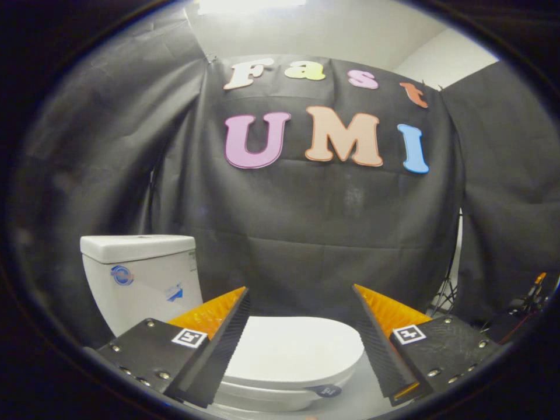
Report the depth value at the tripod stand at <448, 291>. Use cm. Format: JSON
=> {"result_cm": 72.1}
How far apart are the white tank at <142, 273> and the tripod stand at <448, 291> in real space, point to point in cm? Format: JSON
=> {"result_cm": 144.1}
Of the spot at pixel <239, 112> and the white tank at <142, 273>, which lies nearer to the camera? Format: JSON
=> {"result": "white tank at <142, 273>"}
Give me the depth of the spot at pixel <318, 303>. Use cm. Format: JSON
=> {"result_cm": 74.7}
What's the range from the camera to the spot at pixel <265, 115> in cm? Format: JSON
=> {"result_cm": 88.9}
